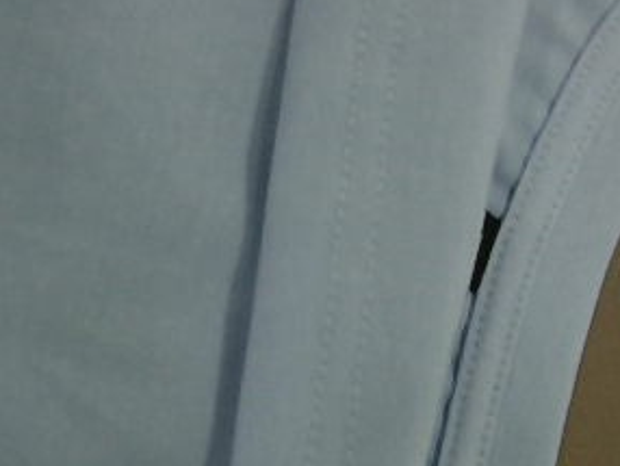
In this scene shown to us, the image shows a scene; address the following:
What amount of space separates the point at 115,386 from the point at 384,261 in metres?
0.052

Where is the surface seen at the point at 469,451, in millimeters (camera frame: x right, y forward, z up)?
(29, 184, -40)

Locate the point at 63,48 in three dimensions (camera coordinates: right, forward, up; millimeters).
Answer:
(-41, 170, 31)

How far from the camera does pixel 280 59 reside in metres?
0.182

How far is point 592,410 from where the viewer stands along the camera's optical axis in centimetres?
19.5

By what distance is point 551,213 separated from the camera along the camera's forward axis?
19.6 cm

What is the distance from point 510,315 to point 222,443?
61mm

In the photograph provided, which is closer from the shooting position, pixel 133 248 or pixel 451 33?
pixel 133 248

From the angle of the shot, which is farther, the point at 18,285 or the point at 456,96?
the point at 456,96

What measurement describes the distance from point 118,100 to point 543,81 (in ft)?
0.273

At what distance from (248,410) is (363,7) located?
2.97 inches

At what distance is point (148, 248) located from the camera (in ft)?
0.551

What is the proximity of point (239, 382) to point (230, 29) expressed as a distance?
0.062m

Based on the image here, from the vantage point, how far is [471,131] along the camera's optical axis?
18.8cm

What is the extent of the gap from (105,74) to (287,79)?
0.103 feet

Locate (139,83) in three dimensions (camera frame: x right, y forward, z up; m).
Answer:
(-0.029, 0.173, 0.025)

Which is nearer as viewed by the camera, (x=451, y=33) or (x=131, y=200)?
(x=131, y=200)

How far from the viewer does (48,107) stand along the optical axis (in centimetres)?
16.7

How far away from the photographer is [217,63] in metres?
0.178

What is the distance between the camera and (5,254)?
0.527 feet

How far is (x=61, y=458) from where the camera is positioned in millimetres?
158
